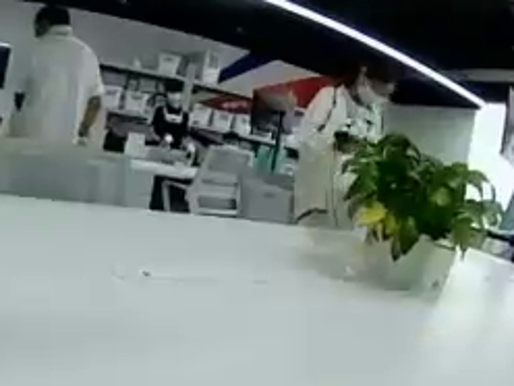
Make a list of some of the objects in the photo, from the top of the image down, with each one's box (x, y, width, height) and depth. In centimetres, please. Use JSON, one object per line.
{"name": "black monitor", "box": [251, 89, 45, 46], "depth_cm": 475.0}
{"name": "green potted plant", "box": [344, 135, 158, 153], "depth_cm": 83.4}
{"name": "white chair", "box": [187, 145, 66, 73], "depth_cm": 319.4}

